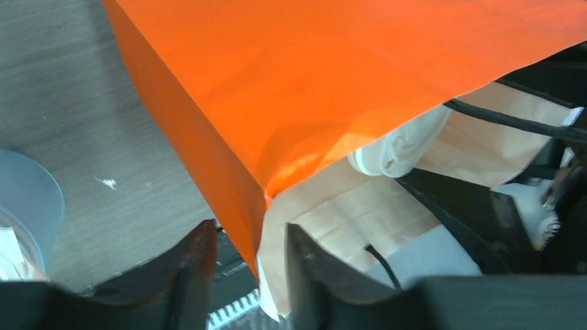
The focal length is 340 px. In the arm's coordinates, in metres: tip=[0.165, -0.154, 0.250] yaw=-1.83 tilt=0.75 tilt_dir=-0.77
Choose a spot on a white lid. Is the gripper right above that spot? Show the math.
White lid: at (390, 156)
Spot straight below the gripper: (158, 155)
Gap right in the image: about 0.108 m
Gap up in the image: about 0.020 m
Image right, in the arm's axes = (cos(yaw), sin(yaw)) = (cos(-1.83), sin(-1.83)) = (-0.256, -0.967)
Image up, in the arm's axes = (-sin(yaw), cos(yaw)) = (0.967, -0.256)
Move = gap right * image right + gap up * image up = 0.108 * (-0.256, -0.967) + 0.020 * (0.967, -0.256) = (-0.008, -0.110) m
Target = tip + move = (0.165, -0.154) + (-0.008, -0.110) = (0.157, -0.264) m
Length of the move = sqrt((-0.008)^2 + (-0.110)^2) = 0.110 m
Lined up (within 0.02 m)? 0.110 >= 0.02, so no
